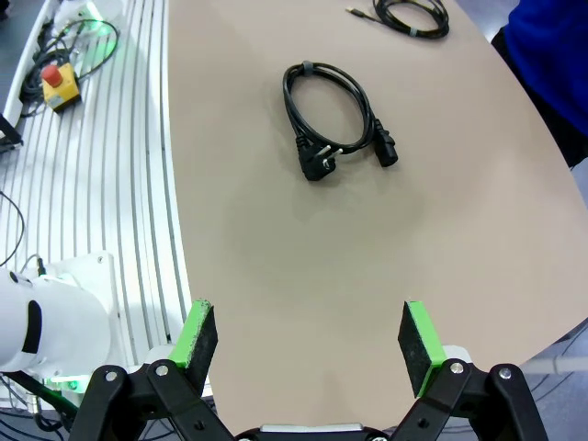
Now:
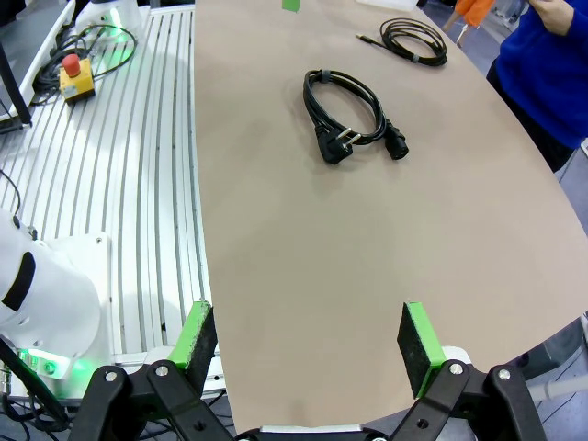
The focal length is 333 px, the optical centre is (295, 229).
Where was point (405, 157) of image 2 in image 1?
[396, 163]
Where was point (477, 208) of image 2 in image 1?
[474, 214]
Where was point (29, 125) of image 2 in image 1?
[21, 144]
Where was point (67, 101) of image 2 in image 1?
[55, 110]
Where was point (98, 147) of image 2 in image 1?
[90, 157]
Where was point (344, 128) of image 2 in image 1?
[326, 141]
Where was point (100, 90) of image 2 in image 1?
[86, 92]
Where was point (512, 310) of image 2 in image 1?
[502, 326]
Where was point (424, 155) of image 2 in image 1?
[419, 156]
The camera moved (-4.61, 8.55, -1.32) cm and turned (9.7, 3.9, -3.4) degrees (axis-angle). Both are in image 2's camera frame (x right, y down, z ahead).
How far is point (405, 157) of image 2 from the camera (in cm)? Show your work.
Same point in image 1: (396, 163)
Lens distortion: too large to triangulate
Depth ~ 41.8 cm
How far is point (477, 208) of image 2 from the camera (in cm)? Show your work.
Same point in image 1: (474, 214)
Lens distortion: too large to triangulate
Depth ~ 39.6 cm
